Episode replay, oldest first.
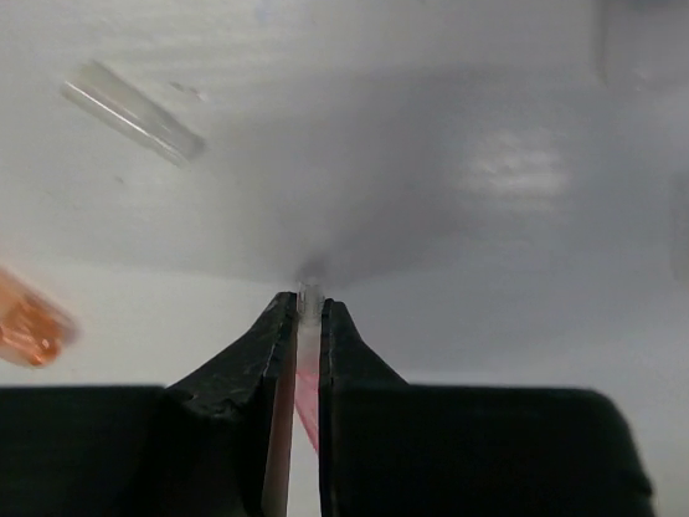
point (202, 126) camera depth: 0.129 m
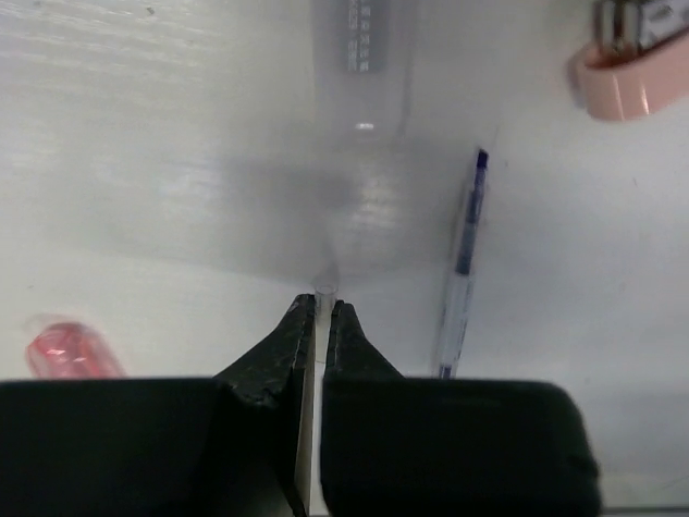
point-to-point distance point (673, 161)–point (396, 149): 0.099 m
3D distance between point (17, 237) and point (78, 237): 0.018 m
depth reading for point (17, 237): 0.132 m
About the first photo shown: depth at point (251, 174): 0.138 m
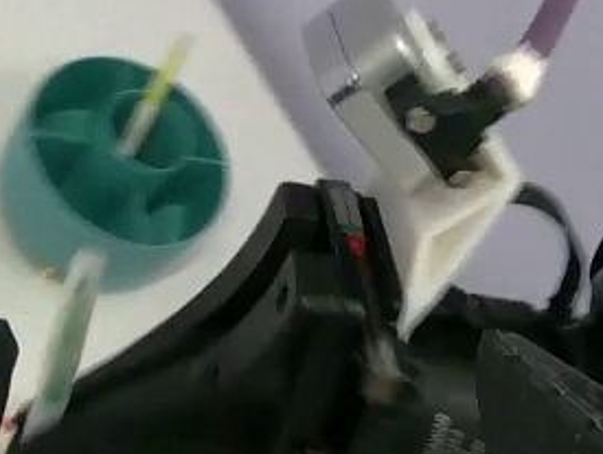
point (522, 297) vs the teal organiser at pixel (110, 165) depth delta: 0.218 m
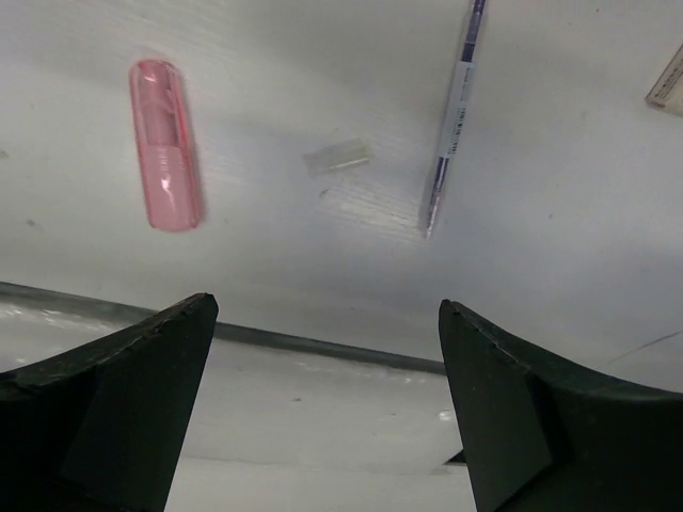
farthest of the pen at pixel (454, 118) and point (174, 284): point (174, 284)
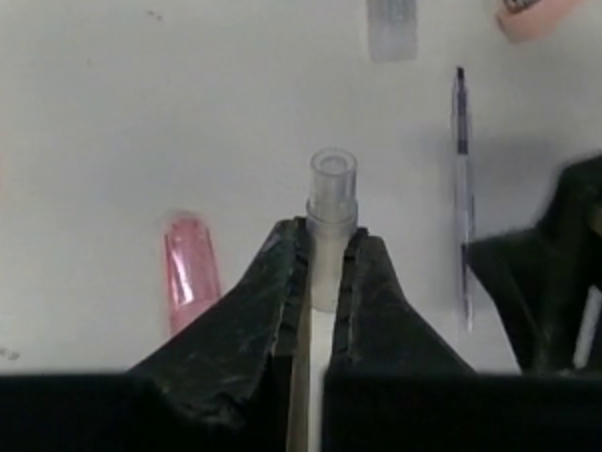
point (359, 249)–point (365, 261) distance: 0.007 m
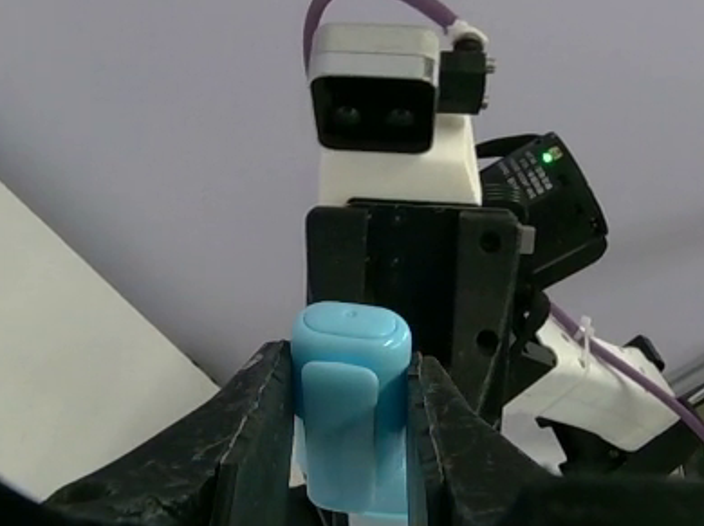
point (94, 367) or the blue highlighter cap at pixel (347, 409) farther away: point (94, 367)
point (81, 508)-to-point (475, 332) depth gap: 0.163 m
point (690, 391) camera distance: 0.760 m
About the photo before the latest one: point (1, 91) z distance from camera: 0.329 m
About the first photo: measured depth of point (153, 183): 0.139 m
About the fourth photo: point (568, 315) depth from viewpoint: 0.317 m
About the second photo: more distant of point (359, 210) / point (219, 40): point (359, 210)
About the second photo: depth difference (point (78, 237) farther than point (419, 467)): 0.105 m
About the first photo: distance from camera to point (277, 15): 0.114 m
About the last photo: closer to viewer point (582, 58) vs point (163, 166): point (582, 58)
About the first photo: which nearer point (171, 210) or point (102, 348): point (171, 210)
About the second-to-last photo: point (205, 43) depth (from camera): 0.351 m
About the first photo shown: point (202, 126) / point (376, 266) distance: 0.067 m
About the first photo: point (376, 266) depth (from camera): 0.156 m
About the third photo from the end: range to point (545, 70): 0.215 m
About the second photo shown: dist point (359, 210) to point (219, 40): 0.064 m
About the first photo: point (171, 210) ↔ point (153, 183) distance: 0.010 m
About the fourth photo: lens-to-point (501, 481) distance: 0.092 m
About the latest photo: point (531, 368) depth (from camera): 0.384 m
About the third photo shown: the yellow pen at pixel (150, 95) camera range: 0.572 m
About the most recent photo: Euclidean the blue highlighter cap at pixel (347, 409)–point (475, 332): 0.104 m
